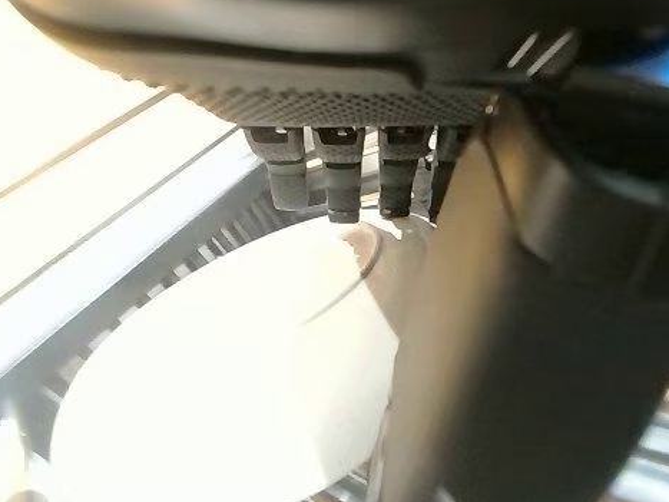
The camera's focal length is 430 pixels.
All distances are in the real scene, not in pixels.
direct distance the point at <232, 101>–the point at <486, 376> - 2 inches
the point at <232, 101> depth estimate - 3 inches
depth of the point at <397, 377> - 3 inches
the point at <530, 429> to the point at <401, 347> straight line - 1 inch
